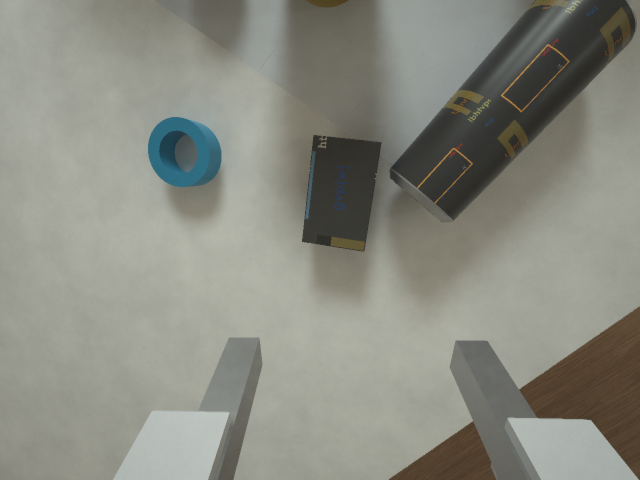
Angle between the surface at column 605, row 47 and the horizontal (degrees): 34
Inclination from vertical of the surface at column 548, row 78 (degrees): 82
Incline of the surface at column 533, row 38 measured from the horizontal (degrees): 35
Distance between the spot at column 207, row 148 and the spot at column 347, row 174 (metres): 0.11
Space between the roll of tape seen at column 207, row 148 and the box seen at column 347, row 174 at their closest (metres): 0.08
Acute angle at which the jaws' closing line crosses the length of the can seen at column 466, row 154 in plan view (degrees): 50
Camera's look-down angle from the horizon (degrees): 74
